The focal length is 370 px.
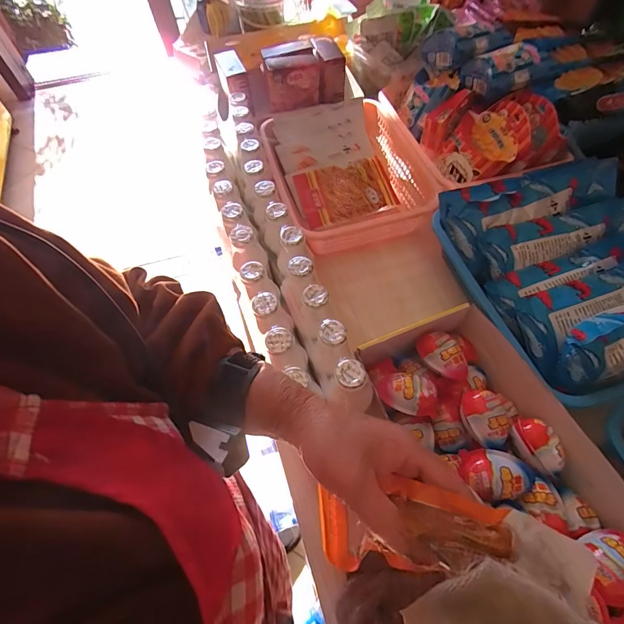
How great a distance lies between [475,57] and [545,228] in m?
0.358

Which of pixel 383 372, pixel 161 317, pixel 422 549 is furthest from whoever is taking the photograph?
pixel 383 372

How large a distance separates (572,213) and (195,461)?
1.914 ft

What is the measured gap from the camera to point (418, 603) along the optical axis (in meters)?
0.242

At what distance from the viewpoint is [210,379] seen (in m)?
0.302

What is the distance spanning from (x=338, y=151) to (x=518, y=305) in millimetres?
443

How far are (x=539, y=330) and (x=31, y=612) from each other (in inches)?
19.92

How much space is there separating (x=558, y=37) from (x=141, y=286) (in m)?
0.957

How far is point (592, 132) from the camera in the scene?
645 mm

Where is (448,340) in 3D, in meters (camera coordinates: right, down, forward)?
(0.166, 0.035, 0.446)

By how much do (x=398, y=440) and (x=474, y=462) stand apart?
6.82 inches

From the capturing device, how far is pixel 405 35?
776 mm

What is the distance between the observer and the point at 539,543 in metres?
0.231

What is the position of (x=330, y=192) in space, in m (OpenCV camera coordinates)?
(0.033, -0.219, 0.673)

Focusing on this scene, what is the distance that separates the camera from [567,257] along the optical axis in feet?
1.656

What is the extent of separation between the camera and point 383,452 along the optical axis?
26.2 cm

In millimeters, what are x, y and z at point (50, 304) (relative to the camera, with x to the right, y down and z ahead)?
(-131, -4, 184)

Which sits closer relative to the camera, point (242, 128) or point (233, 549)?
point (233, 549)

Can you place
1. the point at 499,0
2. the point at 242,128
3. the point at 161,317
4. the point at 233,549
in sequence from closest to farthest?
the point at 233,549, the point at 161,317, the point at 242,128, the point at 499,0

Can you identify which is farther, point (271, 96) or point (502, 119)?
point (271, 96)

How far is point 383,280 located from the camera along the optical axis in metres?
0.606

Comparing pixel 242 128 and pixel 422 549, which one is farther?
pixel 242 128

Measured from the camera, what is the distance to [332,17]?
90.2 cm
